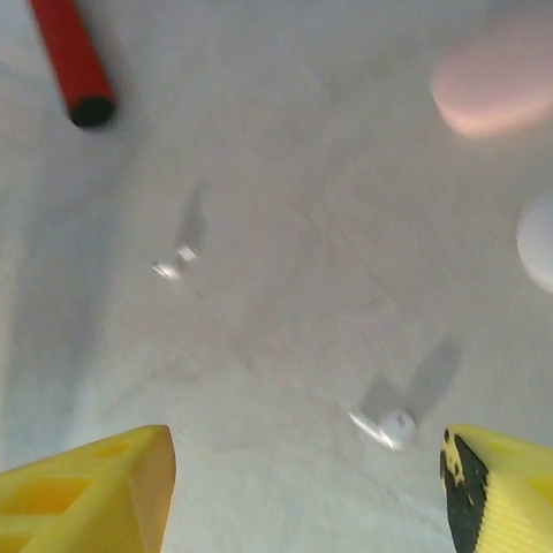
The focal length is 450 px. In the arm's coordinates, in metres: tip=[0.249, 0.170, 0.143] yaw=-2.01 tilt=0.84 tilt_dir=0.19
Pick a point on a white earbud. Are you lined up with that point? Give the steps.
White earbud: pixel (394, 431)
Going straight down, the gripper lands at: (468, 401)
Offset right in the image ≈ -0.033 m
Offset up in the image ≈ -0.014 m
Image right, in the arm's axes = (cos(yaw), sin(yaw)) = (cos(-2.01), sin(-2.01)) = (-0.425, -0.905)
Image up, in the arm's axes = (-sin(yaw), cos(yaw)) = (0.905, -0.425)
Move = offset right · image right + offset up · image up = -0.033 · (-0.425, -0.905) + (-0.014) · (0.905, -0.425) = (0.001, 0.036) m
New position = tip + move = (0.249, 0.170) + (0.001, 0.036) = (0.250, 0.206) m
Distance to move = √(0.001² + 0.036²) = 0.036 m
Lined up (within 0.02 m)? 0.036 ≥ 0.02, so no
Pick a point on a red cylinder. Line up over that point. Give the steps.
Red cylinder: pixel (82, 80)
Going straight down, the gripper lands at: (468, 401)
Offset right in the image ≈ -0.281 m
Offset up in the image ≈ 0.249 m
Image right, in the arm's axes = (cos(yaw), sin(yaw)) = (cos(-2.01), sin(-2.01)) = (-0.425, -0.905)
Image up, in the arm's axes = (-sin(yaw), cos(yaw)) = (0.905, -0.425)
Move = offset right · image right + offset up · image up = -0.281 · (-0.425, -0.905) + 0.249 · (0.905, -0.425) = (0.345, 0.148) m
New position = tip + move = (0.249, 0.170) + (0.345, 0.148) = (0.594, 0.318) m
Distance to move = √(0.345² + 0.148²) = 0.375 m
Lined up before moving (within 0.02 m)? 0.375 ≥ 0.02, so no
